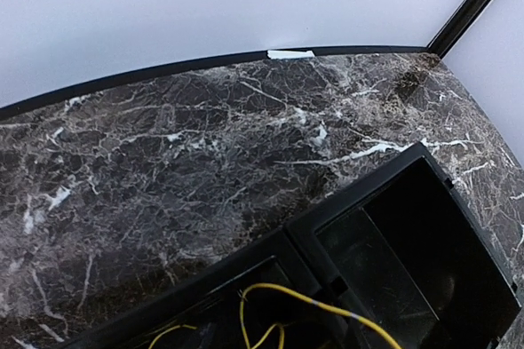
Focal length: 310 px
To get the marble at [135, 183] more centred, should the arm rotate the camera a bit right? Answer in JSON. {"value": "no"}
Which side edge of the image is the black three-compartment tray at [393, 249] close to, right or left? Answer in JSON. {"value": "right"}
